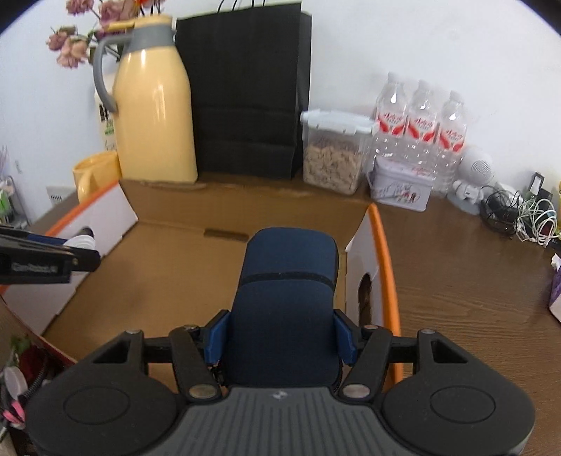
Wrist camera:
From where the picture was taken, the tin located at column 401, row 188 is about 394 mm away.
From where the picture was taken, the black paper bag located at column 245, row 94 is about 390 mm away.
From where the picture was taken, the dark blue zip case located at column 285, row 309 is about 121 mm away.
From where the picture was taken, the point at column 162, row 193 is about 299 mm away.
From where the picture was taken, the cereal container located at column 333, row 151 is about 393 mm away.
